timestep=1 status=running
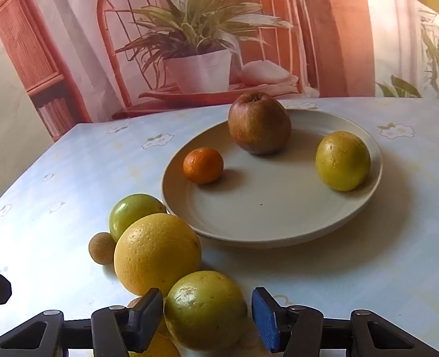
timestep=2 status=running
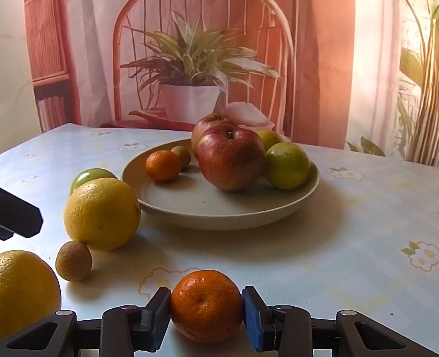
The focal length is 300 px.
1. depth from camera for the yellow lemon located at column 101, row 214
19 centimetres
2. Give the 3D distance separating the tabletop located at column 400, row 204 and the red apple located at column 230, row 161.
19 centimetres
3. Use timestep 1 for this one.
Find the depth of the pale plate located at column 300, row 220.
22 centimetres
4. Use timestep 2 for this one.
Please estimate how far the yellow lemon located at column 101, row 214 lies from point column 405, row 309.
22 centimetres
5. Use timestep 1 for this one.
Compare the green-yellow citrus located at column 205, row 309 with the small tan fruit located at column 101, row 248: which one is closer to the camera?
the green-yellow citrus
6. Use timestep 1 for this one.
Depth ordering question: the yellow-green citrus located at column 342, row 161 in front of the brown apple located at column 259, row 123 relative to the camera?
yes
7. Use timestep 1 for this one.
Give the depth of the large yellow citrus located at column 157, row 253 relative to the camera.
17 centimetres
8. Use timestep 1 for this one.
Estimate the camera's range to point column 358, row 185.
22 centimetres
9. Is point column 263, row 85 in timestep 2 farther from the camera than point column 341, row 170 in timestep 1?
yes
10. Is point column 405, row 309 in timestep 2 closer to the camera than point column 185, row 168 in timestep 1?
yes
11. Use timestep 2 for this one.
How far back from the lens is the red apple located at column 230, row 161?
26 centimetres
